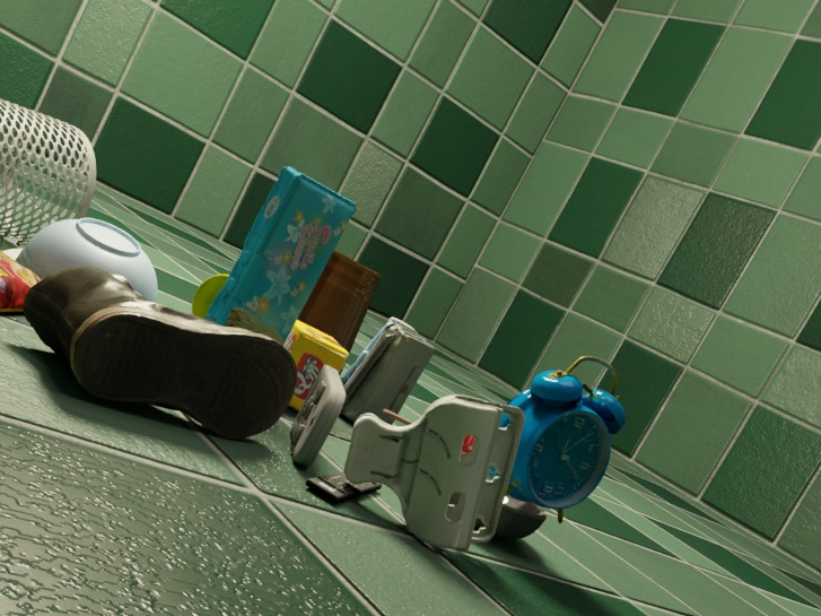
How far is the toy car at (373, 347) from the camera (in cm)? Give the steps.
Edges: (341, 376), (411, 326)
Actual size parallel to the image plane ≈ 11.4 cm
Size in pixels = √((411 − 341)² + (376 − 326)²) = 86 px
Focal length ≈ 1040 px
Distance = focal length × actual size ÷ size in pixels = 1040 × 11.4 ÷ 86 = 137.9 cm
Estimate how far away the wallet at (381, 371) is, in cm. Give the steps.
Edges: (415, 330), (345, 421)
Actual size parallel to the image plane ≈ 14.1 cm
Size in pixels = √((415 − 345)² + (421 − 330)²) = 115 px
Distance = focal length × actual size ÷ size in pixels = 1040 × 14.1 ÷ 115 = 127.5 cm
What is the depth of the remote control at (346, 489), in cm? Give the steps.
Edges: (311, 491), (380, 484)
Actual size parallel to the image plane ≈ 6.1 cm
Size in pixels = √((380 − 311)² + (491 − 484)²) = 69 px
Distance = focal length × actual size ÷ size in pixels = 1040 × 6.1 ÷ 69 = 91.9 cm
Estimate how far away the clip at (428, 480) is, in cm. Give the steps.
Edges: (343, 472), (511, 472)
Actual size parallel to the image plane ≈ 14.0 cm
Size in pixels = 511 − 343 = 168 px
Distance = focal length × actual size ÷ size in pixels = 1040 × 14.0 ÷ 168 = 86.7 cm
